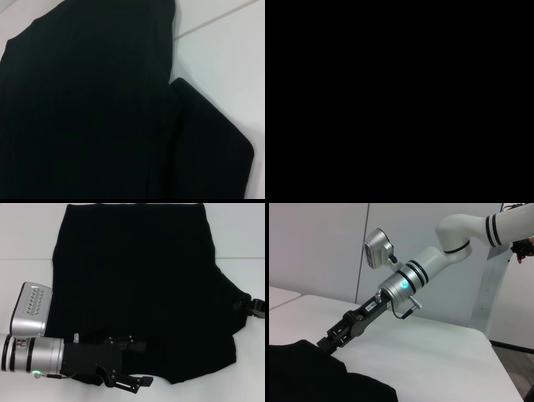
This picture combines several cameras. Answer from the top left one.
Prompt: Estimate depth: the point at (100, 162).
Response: About 29.8 centimetres.

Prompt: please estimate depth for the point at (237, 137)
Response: About 21.8 centimetres.

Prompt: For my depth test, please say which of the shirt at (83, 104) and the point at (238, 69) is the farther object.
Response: The shirt at (83, 104).

